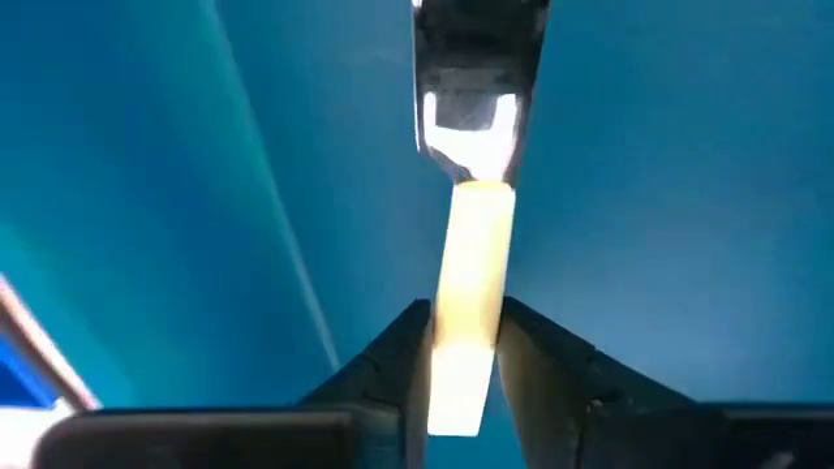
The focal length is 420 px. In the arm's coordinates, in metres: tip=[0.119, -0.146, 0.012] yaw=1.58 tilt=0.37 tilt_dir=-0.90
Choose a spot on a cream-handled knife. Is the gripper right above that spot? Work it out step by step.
Cream-handled knife: at (469, 248)
Going straight down, the gripper lands at: (459, 312)
Offset right in the picture ≈ 0.002 m
Offset up in the picture ≈ 0.022 m
Picture right, in the arm's axes = (cos(yaw), sin(yaw)) = (cos(1.58), sin(1.58)) = (-0.009, 1.000)
Picture up, in the arm's axes = (-sin(yaw), cos(yaw)) = (-1.000, -0.009)
Move = offset right × picture right + offset up × picture up = 0.002 × (-0.009, 1.000) + 0.022 × (-1.000, -0.009) = (-0.022, 0.002) m
New position = tip + move = (0.119, -0.146) + (-0.022, 0.002) = (0.097, -0.144) m
Length of the move = √((-0.022)² + 0.002²) = 0.022 m
Lined up (within 0.02 m)? 0.022 ≥ 0.02, so no
